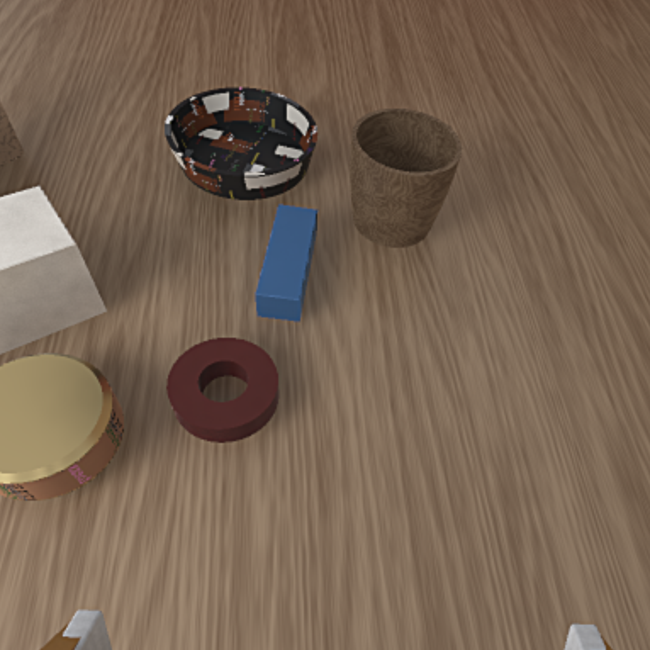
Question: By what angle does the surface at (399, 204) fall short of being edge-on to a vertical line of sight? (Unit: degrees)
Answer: 5

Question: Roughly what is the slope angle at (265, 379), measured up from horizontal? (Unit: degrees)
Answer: 0

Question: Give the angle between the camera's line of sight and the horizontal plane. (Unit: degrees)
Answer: 51

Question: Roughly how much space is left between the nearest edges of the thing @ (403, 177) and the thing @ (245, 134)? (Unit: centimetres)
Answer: 4.6

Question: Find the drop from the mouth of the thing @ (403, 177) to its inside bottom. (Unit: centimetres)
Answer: 7.1

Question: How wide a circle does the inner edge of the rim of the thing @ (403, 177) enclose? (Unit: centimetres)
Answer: 7.9

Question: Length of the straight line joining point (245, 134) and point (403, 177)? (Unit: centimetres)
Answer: 21.3

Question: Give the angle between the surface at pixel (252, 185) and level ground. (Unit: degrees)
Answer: 76

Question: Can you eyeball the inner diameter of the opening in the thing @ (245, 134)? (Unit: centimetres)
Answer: 12.5

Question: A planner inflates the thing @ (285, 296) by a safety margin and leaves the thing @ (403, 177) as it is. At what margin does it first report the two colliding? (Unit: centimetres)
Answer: 3.1

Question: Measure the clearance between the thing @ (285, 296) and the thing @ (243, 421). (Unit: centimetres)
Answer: 3.6

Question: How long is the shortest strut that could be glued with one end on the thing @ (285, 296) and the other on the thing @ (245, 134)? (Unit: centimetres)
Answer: 3.3

